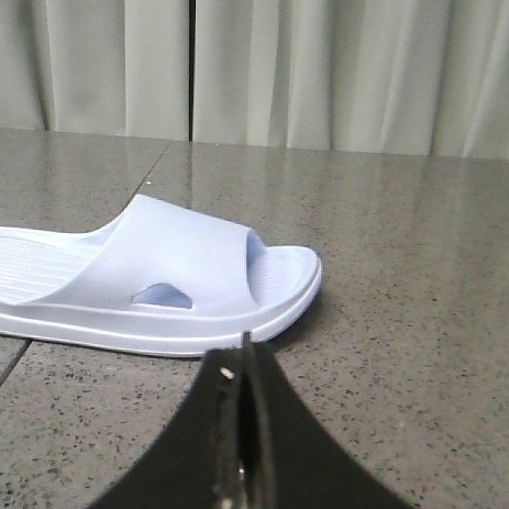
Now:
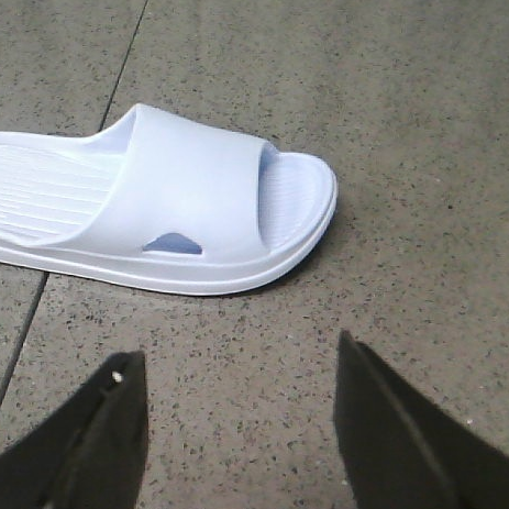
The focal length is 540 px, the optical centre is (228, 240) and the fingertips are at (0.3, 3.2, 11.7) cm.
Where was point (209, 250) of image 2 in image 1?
[199, 302]
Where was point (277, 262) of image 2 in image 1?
[268, 318]
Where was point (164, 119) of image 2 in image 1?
[158, 205]
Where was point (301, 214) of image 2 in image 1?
[290, 284]
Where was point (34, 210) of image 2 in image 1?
[24, 285]
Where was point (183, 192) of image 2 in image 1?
[174, 250]
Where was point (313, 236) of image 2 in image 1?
[302, 299]
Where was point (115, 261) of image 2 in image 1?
[102, 316]
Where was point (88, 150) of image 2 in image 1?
[84, 243]
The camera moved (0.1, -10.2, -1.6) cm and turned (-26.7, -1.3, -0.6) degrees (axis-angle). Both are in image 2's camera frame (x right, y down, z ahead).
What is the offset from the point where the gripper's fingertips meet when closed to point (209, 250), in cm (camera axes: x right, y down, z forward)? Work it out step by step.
Same point in image 1: (199, 302)
Lens distortion: small
Without the rotation = (199, 302) rotated by (26.7, 1.3, 0.6) degrees = (211, 42)
Disparity in y = 42 - 250 = -208 px
Pixels from centre = 42 - 240 = -198 px
Depth = (focal length * move down - pixels from centre * move ahead) / disparity = (540 * (-10.2) - (-198) * (-1.6)) / (-208) = (-5508 - 316.8) / (-208) = -5824.8 / (-208) = 28.0 cm
Right of the camera = (x - centre x) * depth / focal length = (209 - 228) * 28.0 / 540 = -1.0 cm
Down from the camera = (y - centre y) * depth / focal length = (250 - 240) * 28.0 / 540 = 0.5 cm
From the fingertips = (right, down, depth) - fingertips = (-1.0, 0.5, 28.0) - (0.3, 3.2, 11.7) = (-1.3, -2.7, 16.3) cm
Is that point where the fingertips would close? no
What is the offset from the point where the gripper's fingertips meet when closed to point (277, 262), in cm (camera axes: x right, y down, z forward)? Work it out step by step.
Same point in image 1: (268, 318)
Lens distortion: small
Without the rotation = (268, 318) rotated by (26.7, 1.3, 0.6) degrees = (283, 60)
Disparity in y = 60 - 262 = -202 px
Pixels from centre = 60 - 240 = -180 px
Depth = (focal length * move down - pixels from centre * move ahead) / disparity = (540 * (-10.2) - (-180) * (-1.6)) / (-202) = (-5508 - 288) / (-202) = -5796 / (-202) = 28.7 cm
Right of the camera = (x - centre x) * depth / focal length = (277 - 228) * 28.7 / 540 = 2.6 cm
Down from the camera = (y - centre y) * depth / focal length = (262 - 240) * 28.7 / 540 = 1.2 cm
From the fingertips = (right, down, depth) - fingertips = (2.6, 1.2, 28.7) - (0.3, 3.2, 11.7) = (2.3, -2.0, 17.0) cm
Is that point where the fingertips would close? no
